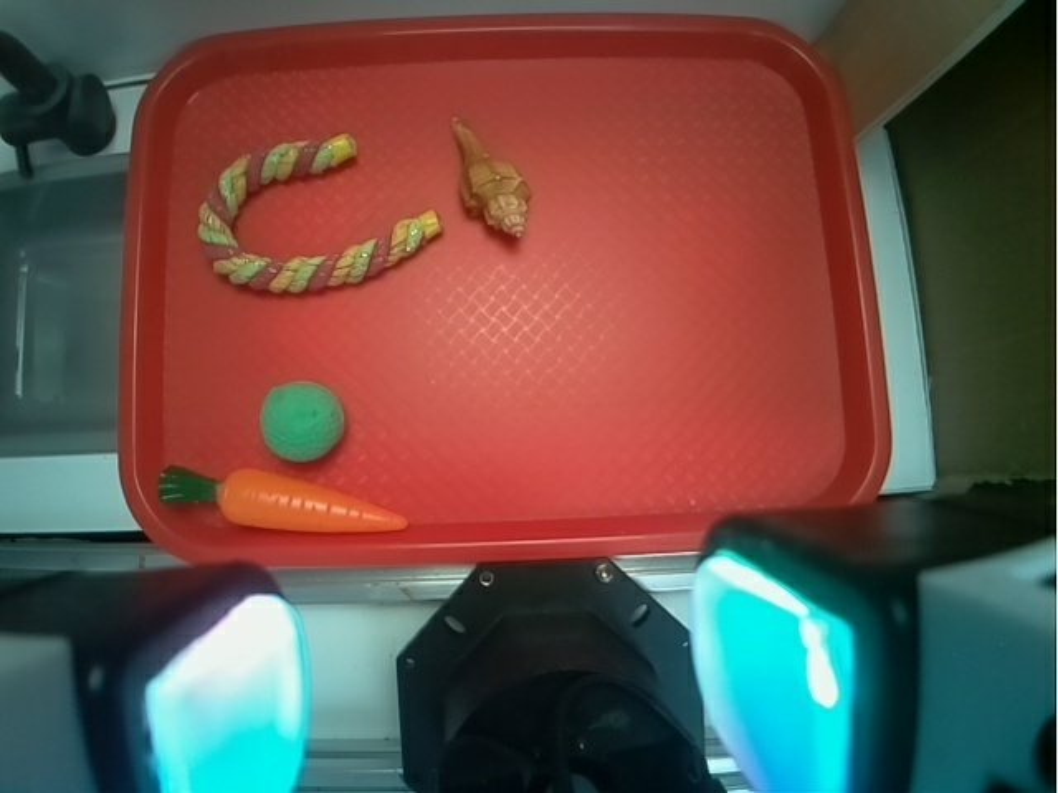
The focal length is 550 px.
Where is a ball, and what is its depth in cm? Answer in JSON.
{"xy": [301, 422], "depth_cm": 24.6}
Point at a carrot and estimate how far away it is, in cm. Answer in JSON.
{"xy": [300, 501], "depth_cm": 25.9}
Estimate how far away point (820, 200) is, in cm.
30.2
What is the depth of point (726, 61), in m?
0.308
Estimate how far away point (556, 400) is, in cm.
28.9
